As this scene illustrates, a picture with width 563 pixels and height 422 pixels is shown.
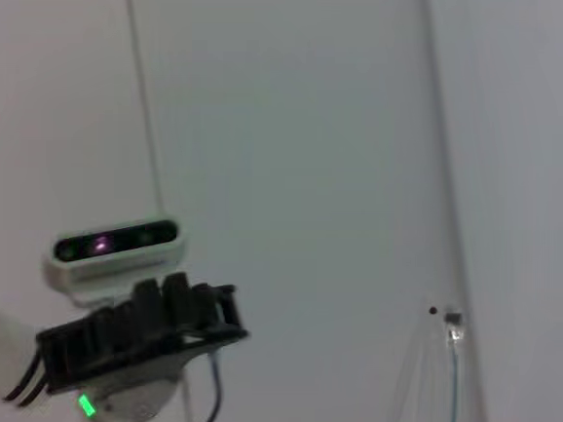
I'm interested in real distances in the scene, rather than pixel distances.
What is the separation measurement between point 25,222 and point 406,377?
0.483 m

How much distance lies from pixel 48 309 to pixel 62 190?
13.4 cm

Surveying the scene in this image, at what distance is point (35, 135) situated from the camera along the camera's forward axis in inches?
25.88

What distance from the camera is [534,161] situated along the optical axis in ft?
1.850

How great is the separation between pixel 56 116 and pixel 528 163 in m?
0.499

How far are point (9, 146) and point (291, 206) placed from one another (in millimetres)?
323

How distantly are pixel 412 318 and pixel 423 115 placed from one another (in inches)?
9.83

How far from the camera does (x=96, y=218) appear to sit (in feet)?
2.192

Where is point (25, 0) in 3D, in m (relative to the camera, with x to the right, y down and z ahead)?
(-0.280, -0.231, 0.653)

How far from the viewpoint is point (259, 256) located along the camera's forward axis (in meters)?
0.699

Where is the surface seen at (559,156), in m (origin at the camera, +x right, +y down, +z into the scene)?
(0.244, -0.048, 0.525)

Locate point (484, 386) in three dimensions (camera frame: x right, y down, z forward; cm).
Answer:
(25.3, 21.9, 74.1)

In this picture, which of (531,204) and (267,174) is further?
(267,174)

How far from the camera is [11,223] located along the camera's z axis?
65.5 centimetres

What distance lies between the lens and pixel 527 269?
0.608 m

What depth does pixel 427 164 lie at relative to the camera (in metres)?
0.729

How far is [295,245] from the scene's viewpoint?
705 mm

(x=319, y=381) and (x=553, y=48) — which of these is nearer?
(x=553, y=48)

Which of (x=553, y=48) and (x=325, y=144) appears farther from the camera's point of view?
(x=325, y=144)

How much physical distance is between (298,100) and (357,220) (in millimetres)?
161

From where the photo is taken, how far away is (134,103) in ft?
2.206
